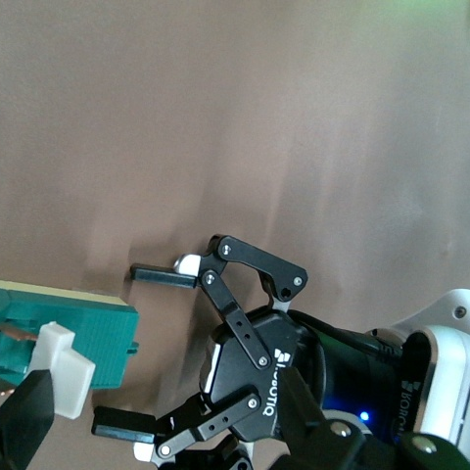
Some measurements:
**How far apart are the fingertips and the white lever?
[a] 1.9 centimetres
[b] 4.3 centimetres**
b

